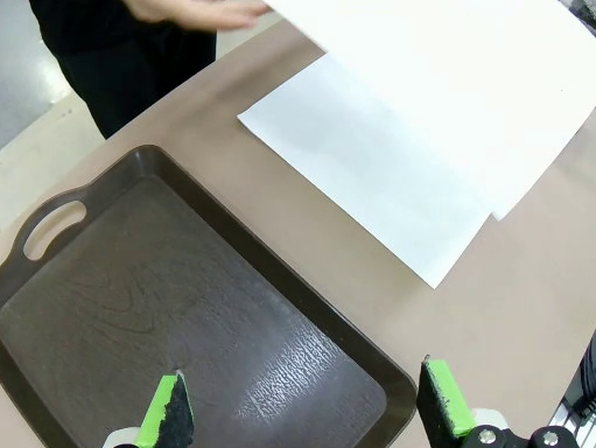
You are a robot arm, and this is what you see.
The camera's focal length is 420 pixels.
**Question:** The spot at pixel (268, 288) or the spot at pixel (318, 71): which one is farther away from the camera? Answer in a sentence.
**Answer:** It would be the spot at pixel (318, 71).

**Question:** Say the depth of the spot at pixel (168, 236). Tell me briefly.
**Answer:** Around 41.6 cm.

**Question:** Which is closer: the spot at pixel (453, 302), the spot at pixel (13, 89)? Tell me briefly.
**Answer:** Should be the spot at pixel (453, 302).

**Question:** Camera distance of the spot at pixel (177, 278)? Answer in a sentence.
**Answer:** I'd say 40.0 cm.

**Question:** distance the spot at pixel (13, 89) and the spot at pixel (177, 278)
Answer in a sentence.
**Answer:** I'd say 172.5 cm.

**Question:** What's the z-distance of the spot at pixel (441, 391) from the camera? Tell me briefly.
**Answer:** Looks like 11.4 cm.

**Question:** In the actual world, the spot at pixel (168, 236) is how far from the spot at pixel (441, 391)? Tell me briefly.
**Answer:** About 35.1 cm apart.

